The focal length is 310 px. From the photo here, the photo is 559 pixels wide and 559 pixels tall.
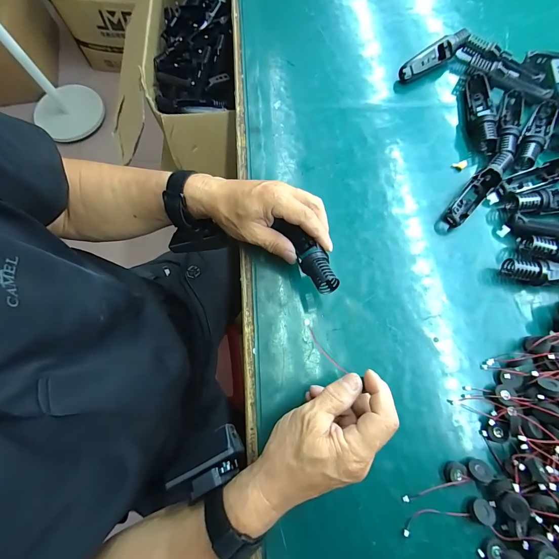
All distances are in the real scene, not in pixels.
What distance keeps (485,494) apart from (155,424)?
34.5 cm

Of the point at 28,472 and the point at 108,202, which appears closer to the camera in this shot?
the point at 28,472

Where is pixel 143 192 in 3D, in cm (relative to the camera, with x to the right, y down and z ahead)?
(-15.5, -9.8, 34.7)

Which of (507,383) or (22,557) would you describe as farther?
(507,383)

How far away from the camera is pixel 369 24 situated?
1.631ft

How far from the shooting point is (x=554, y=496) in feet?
0.942

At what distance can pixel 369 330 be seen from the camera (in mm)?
355

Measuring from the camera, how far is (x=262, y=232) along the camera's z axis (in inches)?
13.16

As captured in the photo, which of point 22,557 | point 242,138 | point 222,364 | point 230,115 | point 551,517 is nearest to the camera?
point 22,557

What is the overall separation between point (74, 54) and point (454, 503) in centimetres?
198.6

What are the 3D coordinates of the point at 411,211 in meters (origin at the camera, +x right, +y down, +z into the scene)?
(0.172, -0.088, 0.399)

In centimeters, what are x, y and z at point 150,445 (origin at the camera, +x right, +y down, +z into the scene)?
(-13.6, 17.4, 32.2)

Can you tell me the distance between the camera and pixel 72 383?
0.243 meters

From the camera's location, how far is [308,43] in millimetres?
499

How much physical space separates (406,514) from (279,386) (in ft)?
0.569

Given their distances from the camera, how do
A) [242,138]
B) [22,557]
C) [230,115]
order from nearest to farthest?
[22,557], [242,138], [230,115]

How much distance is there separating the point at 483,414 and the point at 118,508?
1.229 feet

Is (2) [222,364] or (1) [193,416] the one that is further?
(2) [222,364]

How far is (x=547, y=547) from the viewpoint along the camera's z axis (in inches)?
10.63

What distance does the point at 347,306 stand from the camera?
365 mm

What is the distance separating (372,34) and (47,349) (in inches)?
23.81

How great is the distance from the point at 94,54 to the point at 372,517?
73.20 inches

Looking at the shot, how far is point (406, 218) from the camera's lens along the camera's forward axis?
15.61 inches
